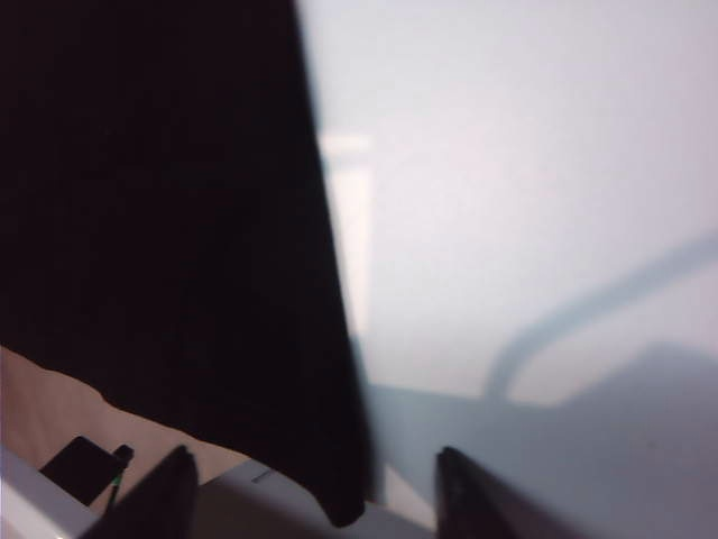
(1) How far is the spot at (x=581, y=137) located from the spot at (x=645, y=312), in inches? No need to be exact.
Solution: 1 inch or so.
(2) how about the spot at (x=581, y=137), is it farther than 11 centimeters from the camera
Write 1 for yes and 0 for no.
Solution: 0
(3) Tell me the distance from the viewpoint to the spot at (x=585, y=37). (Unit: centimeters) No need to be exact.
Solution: About 7 centimeters.
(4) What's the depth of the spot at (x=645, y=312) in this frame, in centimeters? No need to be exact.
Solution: That's 8 centimeters.
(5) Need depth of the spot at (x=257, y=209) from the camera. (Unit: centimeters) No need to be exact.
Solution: That's 12 centimeters.
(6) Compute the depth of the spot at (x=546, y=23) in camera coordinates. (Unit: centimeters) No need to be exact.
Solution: It's about 8 centimeters away.
